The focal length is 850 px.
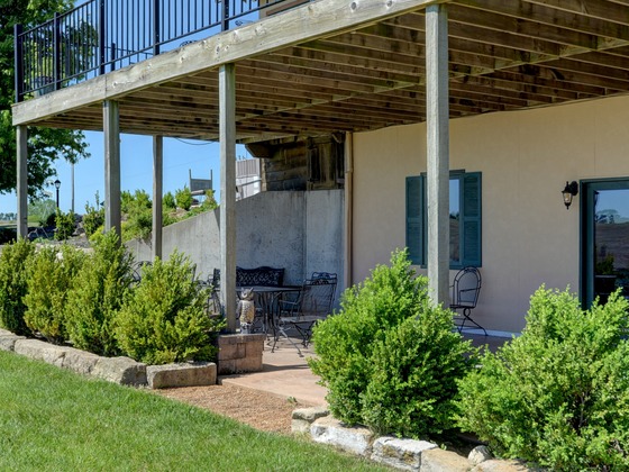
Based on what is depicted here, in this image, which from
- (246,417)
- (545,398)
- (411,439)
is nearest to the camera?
(545,398)

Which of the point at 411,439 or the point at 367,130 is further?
the point at 367,130

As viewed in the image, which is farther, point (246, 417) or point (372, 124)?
point (372, 124)

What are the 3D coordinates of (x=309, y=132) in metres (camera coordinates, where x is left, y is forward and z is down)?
(0.07, 12.66, -1.54)

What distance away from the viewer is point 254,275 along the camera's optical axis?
12799mm

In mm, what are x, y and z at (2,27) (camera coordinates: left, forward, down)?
(8531, 23757, -5709)

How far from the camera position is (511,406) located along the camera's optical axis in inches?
164

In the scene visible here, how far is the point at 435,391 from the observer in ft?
16.2

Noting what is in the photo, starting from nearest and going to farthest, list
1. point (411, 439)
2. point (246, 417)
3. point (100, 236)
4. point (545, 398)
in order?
point (545, 398) < point (411, 439) < point (246, 417) < point (100, 236)

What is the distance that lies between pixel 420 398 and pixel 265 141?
938cm

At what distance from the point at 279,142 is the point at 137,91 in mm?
4981

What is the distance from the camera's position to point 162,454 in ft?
16.1

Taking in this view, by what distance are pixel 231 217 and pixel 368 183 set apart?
4.62 metres

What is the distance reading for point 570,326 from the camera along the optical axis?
4.20m

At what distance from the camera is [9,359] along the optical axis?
8.26m

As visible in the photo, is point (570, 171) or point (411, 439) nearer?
point (411, 439)

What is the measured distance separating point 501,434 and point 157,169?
28.7 feet

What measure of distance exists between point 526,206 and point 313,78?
3094mm

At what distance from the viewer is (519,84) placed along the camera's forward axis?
8.70 meters

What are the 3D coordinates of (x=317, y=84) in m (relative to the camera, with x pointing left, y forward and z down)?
(-0.03, 8.54, -1.51)

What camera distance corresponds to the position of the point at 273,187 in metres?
14.1

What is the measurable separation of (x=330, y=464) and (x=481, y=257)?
19.6 ft

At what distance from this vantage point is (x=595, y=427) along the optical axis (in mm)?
3911
